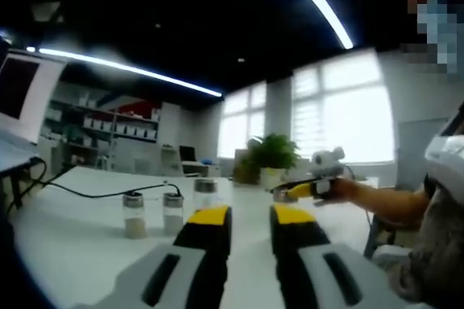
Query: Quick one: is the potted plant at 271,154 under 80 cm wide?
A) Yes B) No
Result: A) Yes
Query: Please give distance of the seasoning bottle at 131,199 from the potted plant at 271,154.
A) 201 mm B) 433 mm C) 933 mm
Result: C) 933 mm
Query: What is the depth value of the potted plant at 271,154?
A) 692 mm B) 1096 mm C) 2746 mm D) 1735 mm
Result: B) 1096 mm
